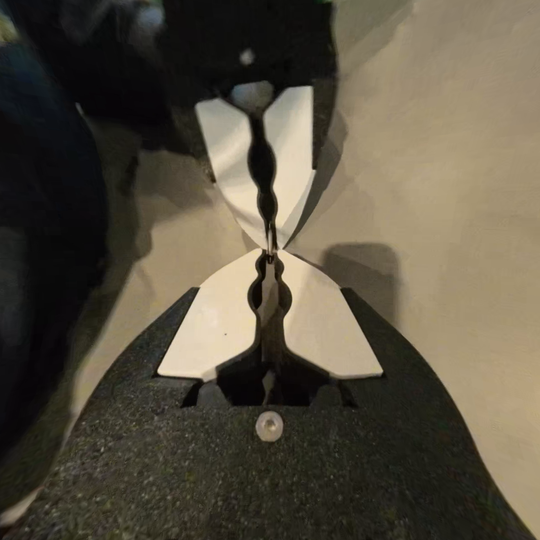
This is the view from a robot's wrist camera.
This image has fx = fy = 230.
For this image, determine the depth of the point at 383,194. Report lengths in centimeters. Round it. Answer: 17 centimeters
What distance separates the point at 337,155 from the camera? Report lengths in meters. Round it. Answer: 0.19 meters
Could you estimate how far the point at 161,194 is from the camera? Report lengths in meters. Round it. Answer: 0.21 meters
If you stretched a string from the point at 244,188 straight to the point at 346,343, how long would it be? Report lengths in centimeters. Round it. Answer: 11 centimeters
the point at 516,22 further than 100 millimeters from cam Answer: yes
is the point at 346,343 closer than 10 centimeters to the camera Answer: yes
